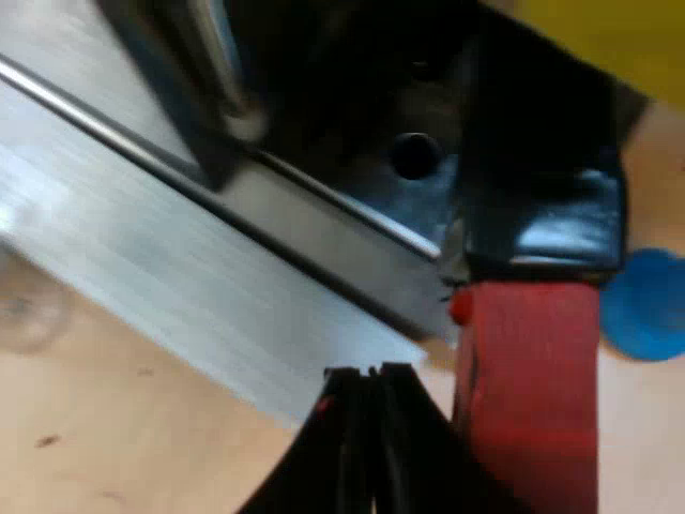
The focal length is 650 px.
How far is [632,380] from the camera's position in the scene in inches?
11.49

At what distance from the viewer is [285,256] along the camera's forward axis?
246 millimetres

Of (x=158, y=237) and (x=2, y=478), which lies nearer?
(x=158, y=237)

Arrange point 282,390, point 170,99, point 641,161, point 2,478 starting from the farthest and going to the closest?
1. point 641,161
2. point 2,478
3. point 282,390
4. point 170,99

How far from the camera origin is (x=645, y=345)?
28.3 centimetres

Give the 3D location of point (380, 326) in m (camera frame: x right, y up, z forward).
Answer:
(0.011, -0.020, 0.240)

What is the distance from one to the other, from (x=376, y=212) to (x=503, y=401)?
0.508ft

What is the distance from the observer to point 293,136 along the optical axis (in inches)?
9.78

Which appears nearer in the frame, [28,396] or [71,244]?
[71,244]

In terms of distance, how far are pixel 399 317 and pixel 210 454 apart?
10.6cm

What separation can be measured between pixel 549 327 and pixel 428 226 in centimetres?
14.8

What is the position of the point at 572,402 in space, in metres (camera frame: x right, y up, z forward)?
(0.032, -0.019, 0.096)

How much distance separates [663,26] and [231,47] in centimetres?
13.0

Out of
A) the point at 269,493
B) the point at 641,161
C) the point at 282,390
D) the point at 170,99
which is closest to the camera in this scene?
the point at 269,493

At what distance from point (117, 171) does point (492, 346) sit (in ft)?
0.642

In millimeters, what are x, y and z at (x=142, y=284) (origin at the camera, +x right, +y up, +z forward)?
(-77, -4, 242)

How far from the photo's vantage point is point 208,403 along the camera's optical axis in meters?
0.284

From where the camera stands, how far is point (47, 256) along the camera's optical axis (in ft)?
0.797

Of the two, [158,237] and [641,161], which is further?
[641,161]

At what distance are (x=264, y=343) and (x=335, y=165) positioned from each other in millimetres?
72

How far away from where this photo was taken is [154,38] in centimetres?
16.2

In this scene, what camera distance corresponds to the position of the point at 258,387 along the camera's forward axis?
235 millimetres

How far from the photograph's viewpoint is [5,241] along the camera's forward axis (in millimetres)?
244
